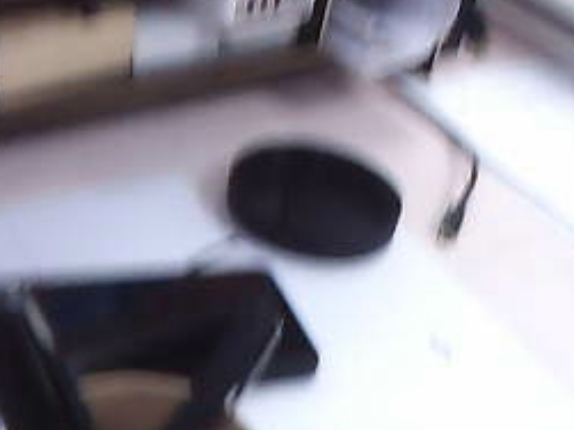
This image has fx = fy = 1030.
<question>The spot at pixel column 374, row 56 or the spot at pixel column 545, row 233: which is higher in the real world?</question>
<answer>spot at pixel column 374, row 56</answer>
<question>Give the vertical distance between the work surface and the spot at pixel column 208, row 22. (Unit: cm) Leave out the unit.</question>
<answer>7</answer>
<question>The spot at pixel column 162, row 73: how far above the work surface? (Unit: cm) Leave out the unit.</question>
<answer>4</answer>
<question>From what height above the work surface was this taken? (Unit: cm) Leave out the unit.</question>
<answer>33</answer>
